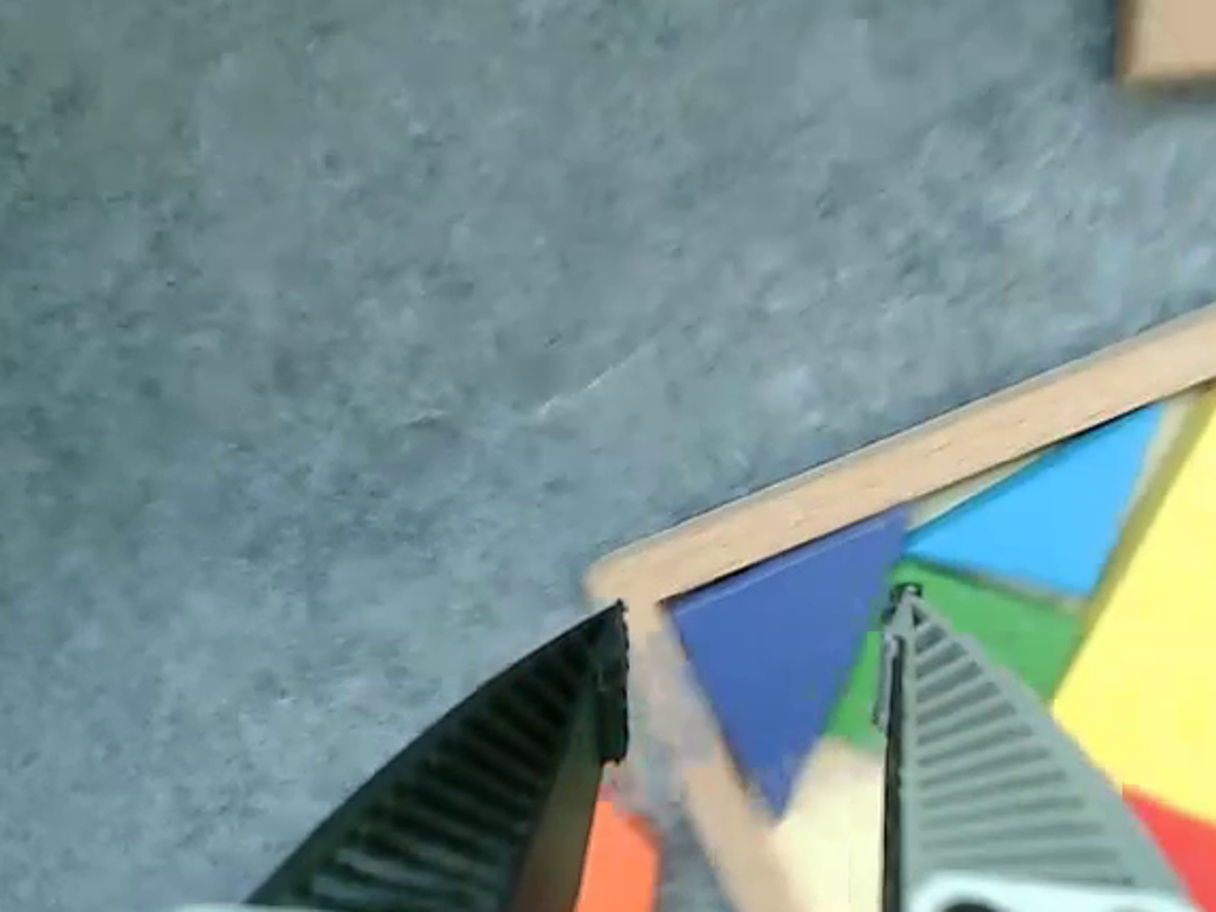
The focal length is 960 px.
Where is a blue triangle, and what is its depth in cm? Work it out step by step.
Location: (1042, 528)
Opposite edges: (1027, 467), (1096, 586)
Span in pixels = √((1096 − 1027)² + (586 − 467)²) = 138 px
Actual span ≈ 2.4 cm
Depth = focal length × actual span ÷ span in pixels = 960 × 2.4 ÷ 138 = 16.7 cm
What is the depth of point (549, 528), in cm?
18.2
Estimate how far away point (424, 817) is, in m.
0.09
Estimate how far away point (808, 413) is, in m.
0.17
